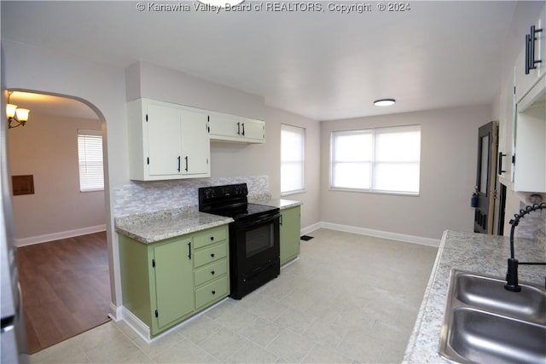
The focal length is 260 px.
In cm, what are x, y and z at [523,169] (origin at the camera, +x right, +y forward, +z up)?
(114, 120, 6)

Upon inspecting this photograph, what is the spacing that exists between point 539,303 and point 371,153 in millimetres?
4428

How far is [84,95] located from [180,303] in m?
2.05

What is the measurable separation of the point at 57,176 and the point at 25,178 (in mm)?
484

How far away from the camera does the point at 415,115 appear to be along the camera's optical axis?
4.83 m

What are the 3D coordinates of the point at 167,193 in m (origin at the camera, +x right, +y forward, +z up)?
(-1.17, 2.93, -0.12)

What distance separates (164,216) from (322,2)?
7.98 feet

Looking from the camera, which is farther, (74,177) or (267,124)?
(74,177)

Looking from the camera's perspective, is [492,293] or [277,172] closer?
[492,293]

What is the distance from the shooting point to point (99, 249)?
4.72 meters

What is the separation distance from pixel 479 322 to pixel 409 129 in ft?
14.8

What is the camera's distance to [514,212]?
2184 mm

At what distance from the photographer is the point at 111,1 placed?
1.51 meters

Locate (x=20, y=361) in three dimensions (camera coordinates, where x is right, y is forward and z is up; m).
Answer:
(-0.81, 0.84, -0.57)

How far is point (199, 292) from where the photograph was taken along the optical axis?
2572mm

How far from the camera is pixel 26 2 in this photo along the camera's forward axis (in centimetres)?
153

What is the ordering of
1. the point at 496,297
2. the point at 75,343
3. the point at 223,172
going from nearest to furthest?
the point at 496,297 → the point at 75,343 → the point at 223,172

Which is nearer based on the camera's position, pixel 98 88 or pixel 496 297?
pixel 496 297

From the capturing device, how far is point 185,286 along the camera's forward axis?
8.02ft

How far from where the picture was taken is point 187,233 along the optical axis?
239 cm

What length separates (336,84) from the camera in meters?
3.15

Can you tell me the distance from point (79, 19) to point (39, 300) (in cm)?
301

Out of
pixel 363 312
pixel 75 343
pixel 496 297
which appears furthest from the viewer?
pixel 363 312
